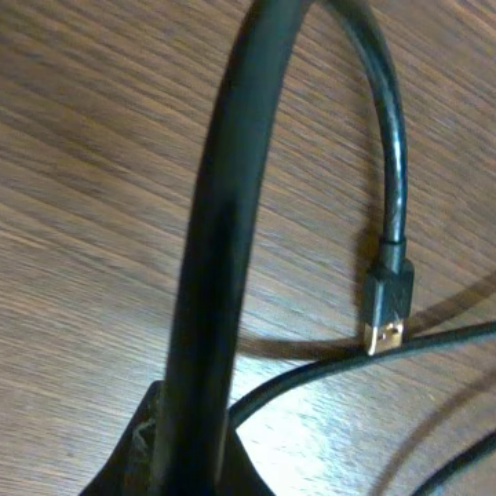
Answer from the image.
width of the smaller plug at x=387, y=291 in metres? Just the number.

0.016

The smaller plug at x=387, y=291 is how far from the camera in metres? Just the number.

0.141

